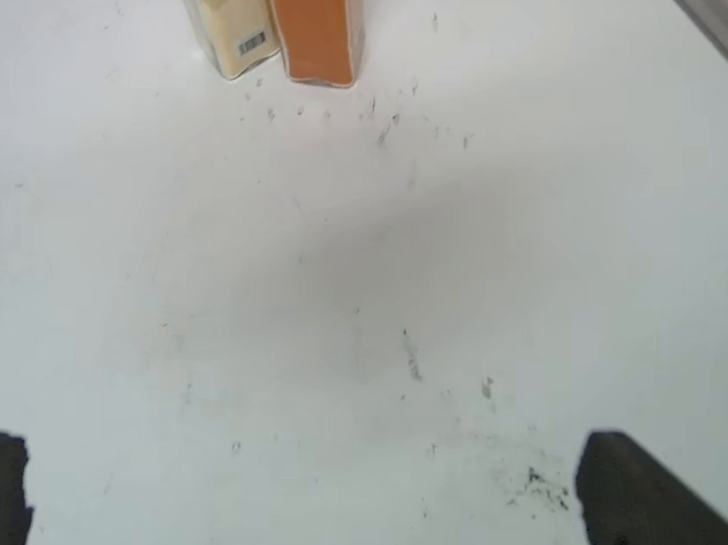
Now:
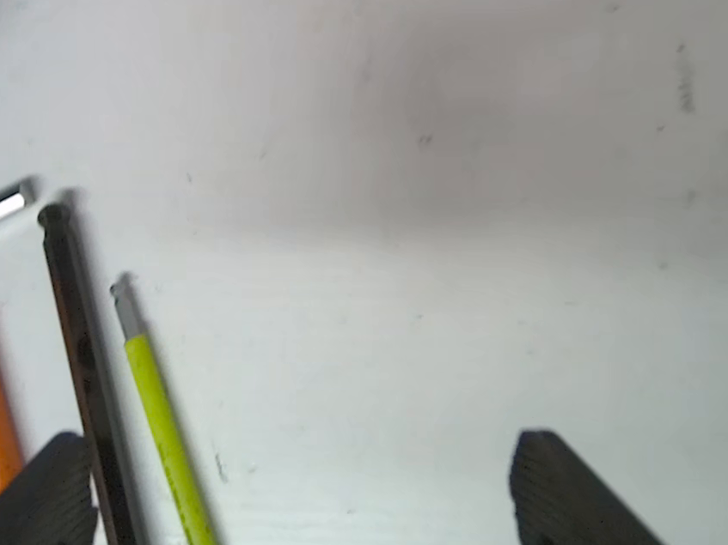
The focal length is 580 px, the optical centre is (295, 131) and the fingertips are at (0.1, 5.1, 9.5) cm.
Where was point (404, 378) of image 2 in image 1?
out of view
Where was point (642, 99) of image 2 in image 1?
[385, 376]
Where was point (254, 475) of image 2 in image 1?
out of view
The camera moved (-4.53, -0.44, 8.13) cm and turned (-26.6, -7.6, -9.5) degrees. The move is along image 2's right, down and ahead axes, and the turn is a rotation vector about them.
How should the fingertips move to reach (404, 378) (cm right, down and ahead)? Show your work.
Same point in image 1: out of view, so can't triangulate
Depth by eye: about 18.8 cm
Right of the camera: about 3.5 cm
Down from the camera: about 7.5 cm
Offset = (right, down, depth) - fingertips = (3.5, 7.5, 18.8) - (0.1, 5.1, 9.5) = (3.4, 2.4, 9.3) cm
Is that point where the fingertips would close? no
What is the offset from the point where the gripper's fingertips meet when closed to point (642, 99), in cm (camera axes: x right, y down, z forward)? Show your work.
Same point in image 1: (385, 376)
Lens distortion: small
Corrected for the turn = (385, 376) rotated by (26.6, 7.6, 9.5) degrees = (438, 114)
Shift in x = 438 - 642 = -204 px
Pixels from centre = 438 - 295 = 143 px
Depth = (focal length * move right - pixels from centre * move ahead) / shift = (580 * (-4.53) - 143 * 8.13) / (-204) = (-2627.4 - 1162.59) / (-204) = -3789.99 / (-204) = 18.6 cm
Right of the camera = (x - centre x) * depth / focal length = (642 - 295) * 18.6 / 580 = 11.1 cm
Down from the camera = (y - centre y) * depth / focal length = (99 - 131) * 18.6 / 580 = -1.0 cm
Offset = (right, down, depth) - fingertips = (11.1, -1.0, 18.6) - (0.1, 5.1, 9.5) = (11.0, -6.1, 9.1) cm
Is that point where the fingertips would close? no
